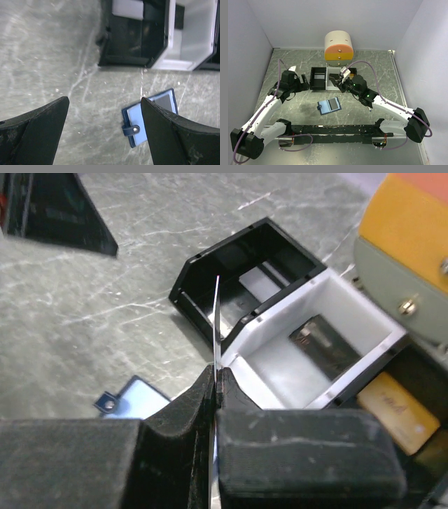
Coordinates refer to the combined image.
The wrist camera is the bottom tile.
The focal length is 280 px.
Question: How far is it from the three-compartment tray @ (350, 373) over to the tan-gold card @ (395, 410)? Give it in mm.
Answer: approx. 106 millimeters

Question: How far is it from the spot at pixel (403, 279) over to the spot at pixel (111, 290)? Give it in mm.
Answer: approx. 414 millimeters

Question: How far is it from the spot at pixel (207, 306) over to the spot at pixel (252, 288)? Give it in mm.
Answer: approx. 75 millimeters

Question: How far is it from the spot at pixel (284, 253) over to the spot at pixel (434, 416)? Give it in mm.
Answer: approx. 286 millimeters

